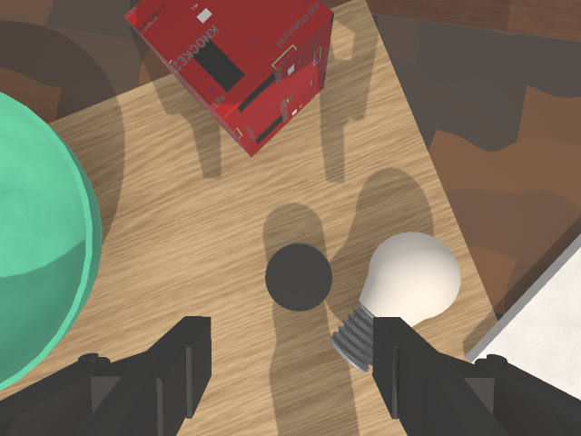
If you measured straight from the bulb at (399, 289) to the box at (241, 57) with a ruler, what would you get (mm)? 123 mm
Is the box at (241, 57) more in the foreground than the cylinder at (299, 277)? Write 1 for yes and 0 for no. 1
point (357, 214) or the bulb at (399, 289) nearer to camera The bulb at (399, 289)
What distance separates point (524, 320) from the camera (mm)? 185 mm
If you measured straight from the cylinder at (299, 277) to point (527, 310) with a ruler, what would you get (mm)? 130 mm
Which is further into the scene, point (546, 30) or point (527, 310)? Point (546, 30)
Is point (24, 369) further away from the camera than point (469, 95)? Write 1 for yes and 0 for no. 0
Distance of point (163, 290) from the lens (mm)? 202 mm
